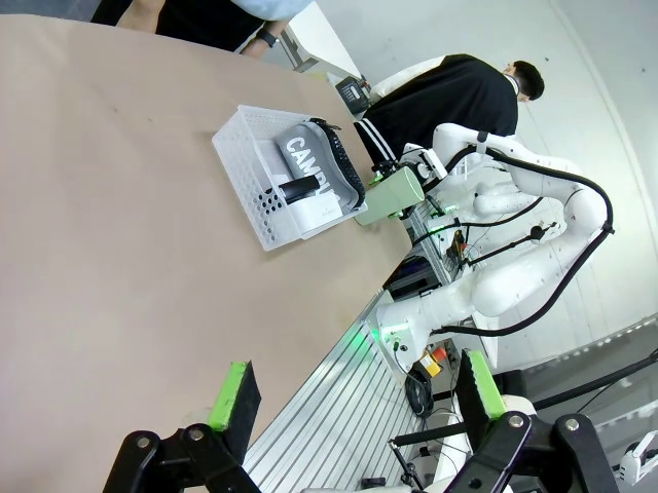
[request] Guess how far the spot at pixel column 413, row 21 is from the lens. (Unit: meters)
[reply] Its depth is about 2.560 meters.
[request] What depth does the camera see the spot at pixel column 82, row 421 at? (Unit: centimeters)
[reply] 24.2 centimeters, roughly.
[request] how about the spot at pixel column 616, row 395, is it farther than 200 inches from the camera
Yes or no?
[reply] no
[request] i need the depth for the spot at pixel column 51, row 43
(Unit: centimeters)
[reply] I'd estimate 31.9 centimeters.
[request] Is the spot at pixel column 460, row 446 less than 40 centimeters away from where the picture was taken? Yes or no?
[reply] no
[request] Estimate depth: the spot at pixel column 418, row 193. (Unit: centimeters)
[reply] Roughly 79.7 centimeters.
